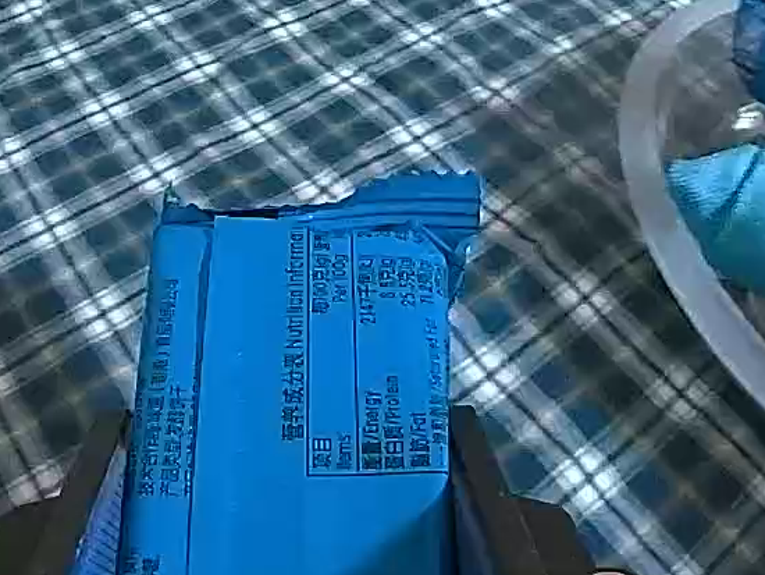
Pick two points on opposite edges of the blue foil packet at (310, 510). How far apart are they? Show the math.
Real size: about 4.1 cm
Endpoints: (126, 509), (450, 511)
Apparent size = sqrt((450 - 126)^2 + (511 - 509)^2) = 324 px
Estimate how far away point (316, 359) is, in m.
0.113
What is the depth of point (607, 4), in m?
0.333
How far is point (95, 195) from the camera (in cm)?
26.8
